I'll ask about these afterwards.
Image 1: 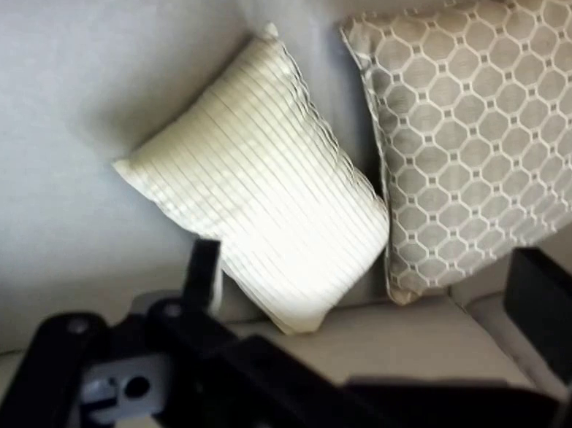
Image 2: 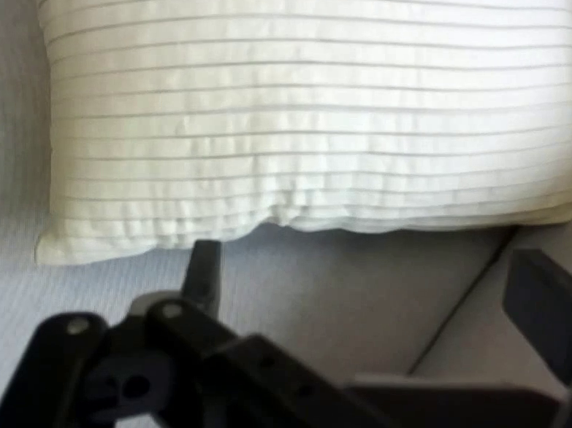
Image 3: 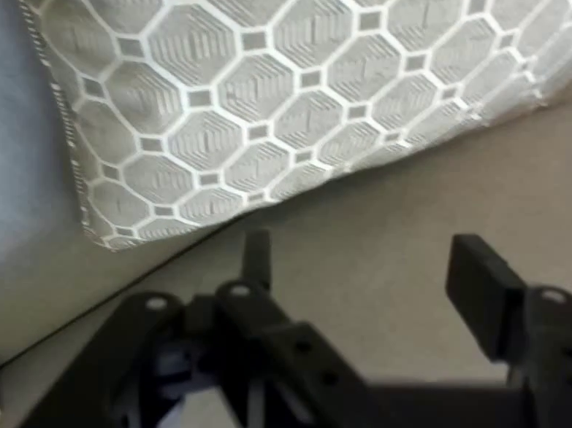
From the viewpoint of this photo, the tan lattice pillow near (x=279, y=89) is 326 mm away.
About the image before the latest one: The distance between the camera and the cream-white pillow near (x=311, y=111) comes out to 332 mm.
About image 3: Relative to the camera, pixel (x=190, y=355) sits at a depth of 114 mm.
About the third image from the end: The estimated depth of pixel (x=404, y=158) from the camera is 808 mm.
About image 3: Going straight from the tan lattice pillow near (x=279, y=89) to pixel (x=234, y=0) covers 63 mm.
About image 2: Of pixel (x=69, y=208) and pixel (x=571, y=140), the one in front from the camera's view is pixel (x=69, y=208).
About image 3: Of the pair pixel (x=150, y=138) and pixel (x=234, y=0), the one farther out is pixel (x=150, y=138).
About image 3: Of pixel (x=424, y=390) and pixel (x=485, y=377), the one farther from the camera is pixel (x=485, y=377).
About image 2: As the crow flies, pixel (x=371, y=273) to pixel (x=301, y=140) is 170 mm.
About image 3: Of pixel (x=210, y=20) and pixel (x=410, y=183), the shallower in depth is pixel (x=210, y=20).
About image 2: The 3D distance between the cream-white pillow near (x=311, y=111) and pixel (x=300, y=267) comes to 158 mm.
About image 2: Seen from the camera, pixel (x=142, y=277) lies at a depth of 422 mm.
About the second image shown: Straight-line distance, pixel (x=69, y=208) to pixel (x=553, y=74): 339 mm.
